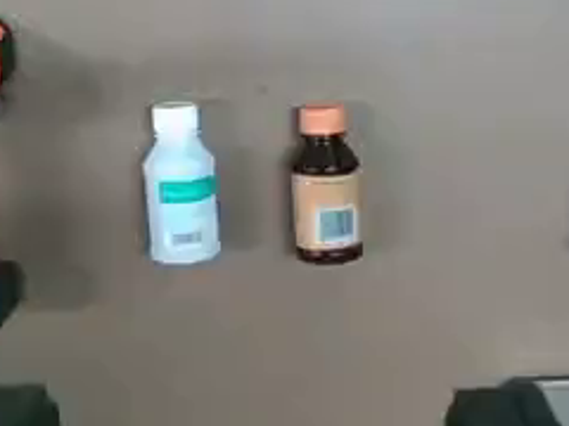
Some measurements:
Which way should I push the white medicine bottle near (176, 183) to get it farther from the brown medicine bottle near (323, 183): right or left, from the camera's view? left
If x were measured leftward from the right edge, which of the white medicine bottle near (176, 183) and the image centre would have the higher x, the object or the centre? the object
